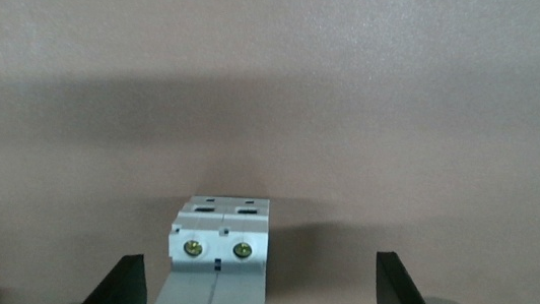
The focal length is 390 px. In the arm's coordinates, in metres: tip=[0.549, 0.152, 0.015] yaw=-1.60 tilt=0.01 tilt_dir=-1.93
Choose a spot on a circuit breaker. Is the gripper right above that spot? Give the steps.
Circuit breaker: pixel (217, 279)
Where the gripper would land: (260, 260)
Gap right in the image ≈ -0.014 m
Gap up in the image ≈ 0.005 m, ignoring height (the point only appears below the landing spot because of the viewpoint)
Image right, in the arm's axes = (cos(yaw), sin(yaw)) = (cos(-1.60), sin(-1.60)) = (-0.029, -1.000)
Image up, in the arm's axes = (-sin(yaw), cos(yaw)) = (1.000, -0.029)
Move = gap right · image right + gap up · image up = -0.014 · (-0.029, -1.000) + 0.005 · (1.000, -0.029) = (0.005, 0.014) m
New position = tip + move = (0.549, 0.152) + (0.005, 0.014) = (0.554, 0.166) m
Distance to move = √(0.005² + 0.014²) = 0.015 m
Lined up (within 0.02 m)? 0.015 < 0.02, so yes
